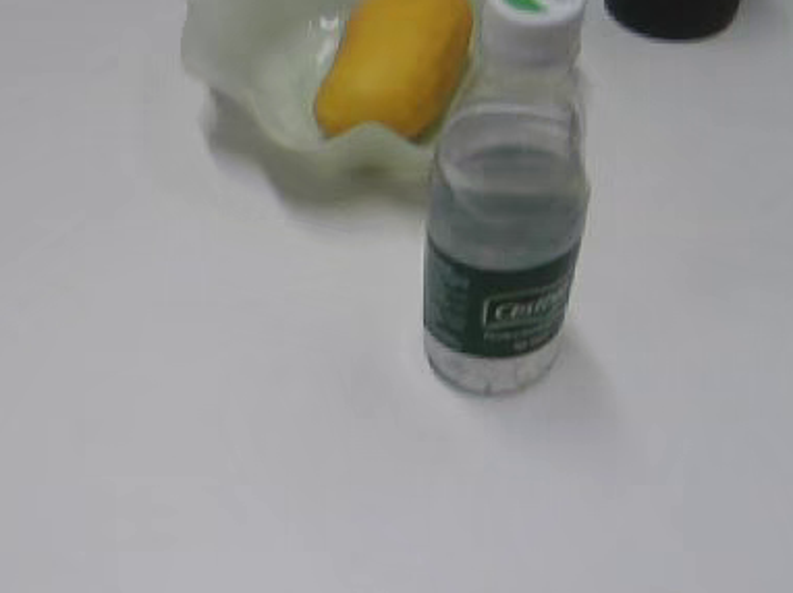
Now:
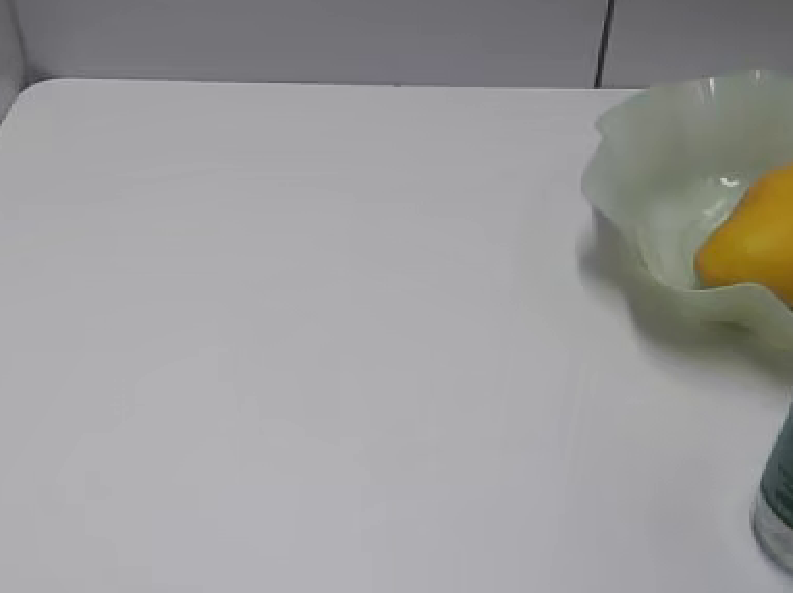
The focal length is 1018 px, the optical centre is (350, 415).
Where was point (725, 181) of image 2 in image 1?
[324, 21]
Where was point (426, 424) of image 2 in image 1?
[91, 350]
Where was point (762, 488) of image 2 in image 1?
[425, 321]
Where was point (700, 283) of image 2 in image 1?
[324, 134]
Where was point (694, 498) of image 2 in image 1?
[370, 347]
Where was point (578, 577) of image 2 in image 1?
[281, 458]
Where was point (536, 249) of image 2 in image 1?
[157, 137]
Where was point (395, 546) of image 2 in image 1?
[92, 487]
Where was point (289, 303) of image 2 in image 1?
out of view
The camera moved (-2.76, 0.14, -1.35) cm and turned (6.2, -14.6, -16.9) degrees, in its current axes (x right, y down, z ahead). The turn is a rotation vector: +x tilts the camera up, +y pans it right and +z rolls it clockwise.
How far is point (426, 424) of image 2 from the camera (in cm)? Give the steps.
Same point in image 1: (91, 350)
Lens distortion: small
Corrected for the turn = (91, 350) rotated by (-6.2, 14.6, 16.9) degrees = (366, 427)
Parallax in x = 366 − 426 = -60 px
Pixels from centre = 366 − 350 = 16 px
Depth = (focal length × move right − pixels from centre × move ahead) / parallax = (1018 × (-2.76) − 16 × (-1.35)) / (-60) = (-2809.68 − (-21.6)) / (-60) = -2788.08 / (-60) = 46.5 cm
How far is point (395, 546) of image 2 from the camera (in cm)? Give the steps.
Same point in image 1: (92, 487)
Lens distortion: small
Corrected for the turn = (92, 487) rotated by (-6.2, 14.6, 16.9) degrees = (327, 555)
Parallax in x = 327 − 395 = -68 px
Pixels from centre = 327 − 350 = -23 px
Depth = (focal length × move right − pixels from centre × move ahead) / parallax = (1018 × (-2.76) − (-23) × (-1.35)) / (-68) = (-2809.68 − 31.05) / (-68) = -2840.73 / (-68) = 41.8 cm
